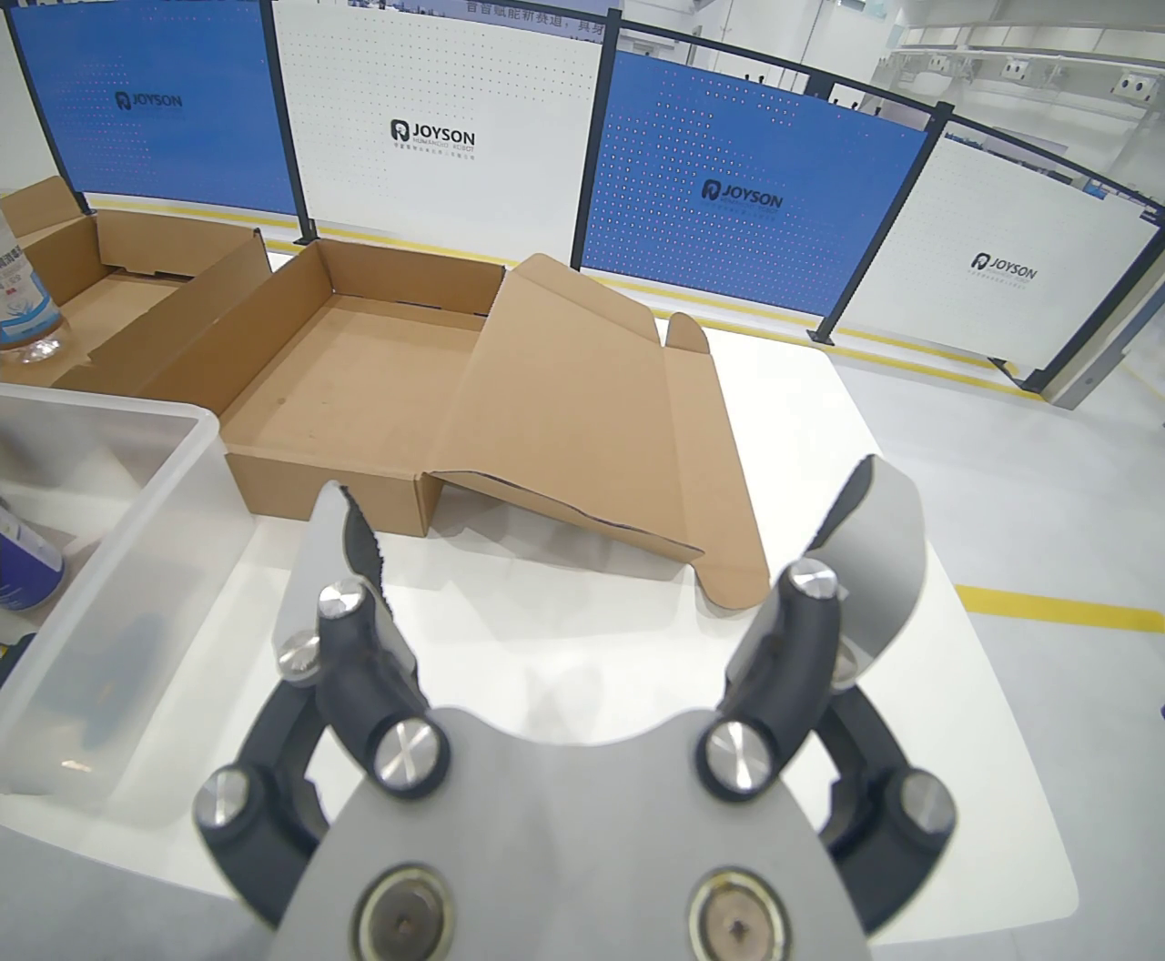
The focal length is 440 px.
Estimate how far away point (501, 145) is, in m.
2.01
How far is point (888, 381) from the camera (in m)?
2.21
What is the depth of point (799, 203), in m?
2.04
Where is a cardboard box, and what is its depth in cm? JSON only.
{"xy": [366, 369], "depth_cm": 42.7}
